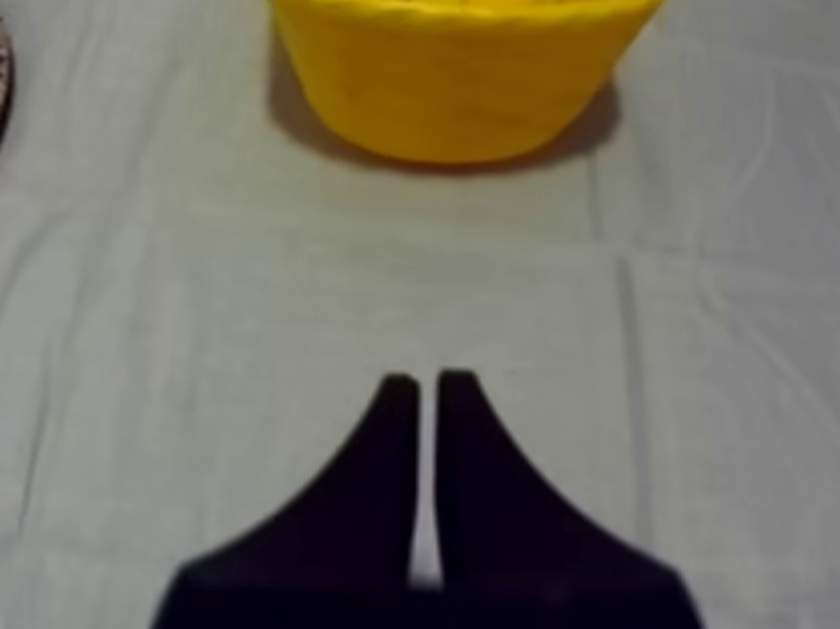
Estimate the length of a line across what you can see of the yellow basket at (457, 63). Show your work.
True size ≈ 15.2 cm
Edges: (274, 19), (648, 19)
Size in the image = 648 - 274 = 374 px
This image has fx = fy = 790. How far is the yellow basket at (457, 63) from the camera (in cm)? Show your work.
Depth = focal length * true size / size in the image = 790 * 15.2 / 374 = 32.1 cm
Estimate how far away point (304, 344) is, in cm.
30.5
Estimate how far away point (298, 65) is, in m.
0.327
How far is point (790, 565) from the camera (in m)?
0.279
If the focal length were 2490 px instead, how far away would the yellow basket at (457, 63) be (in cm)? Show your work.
Depth = focal length * true size / size in the image = 2490 * 15.2 / 374 = 101.2 cm
